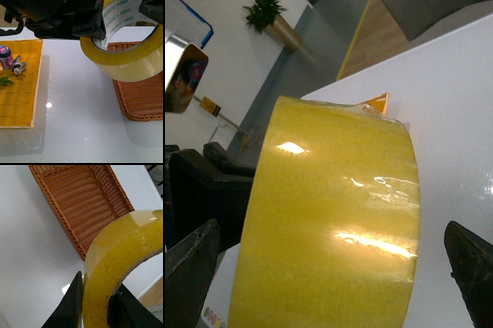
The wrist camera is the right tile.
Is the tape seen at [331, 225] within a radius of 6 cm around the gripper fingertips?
yes
